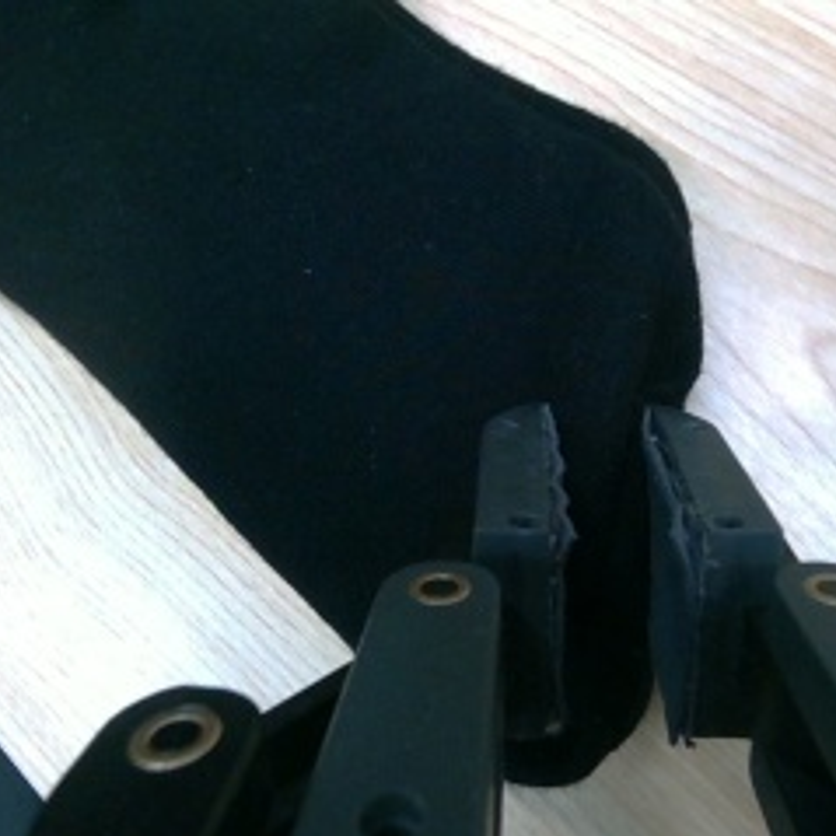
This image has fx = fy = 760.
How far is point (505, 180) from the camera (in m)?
0.111
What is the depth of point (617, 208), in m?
0.104
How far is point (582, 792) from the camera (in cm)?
9.6
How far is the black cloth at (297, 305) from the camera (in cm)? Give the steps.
True span ≈ 7.8 cm
Endpoints: (164, 451), (507, 77)
Span in pixels = √((507 − 164)² + (451 − 77)²) = 507 px
Depth = focal length × true span ÷ span in pixels = 760 × 7.8 ÷ 507 = 11.7 cm
